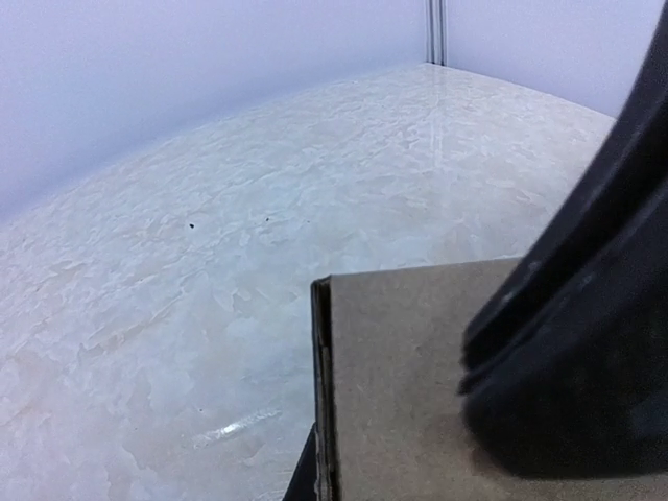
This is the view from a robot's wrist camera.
Depth to the point at (114, 30), please.
I'd estimate 0.364 metres.
I'm trying to tell which is farther from the camera, the point at (515, 129) or the point at (134, 420).
The more distant is the point at (515, 129).
Need the closer of the point at (325, 232) and the point at (154, 40) to the camera.
The nearer one is the point at (325, 232).
Given the point at (460, 43) and the point at (321, 316), return the one closer to the camera.
It's the point at (321, 316).
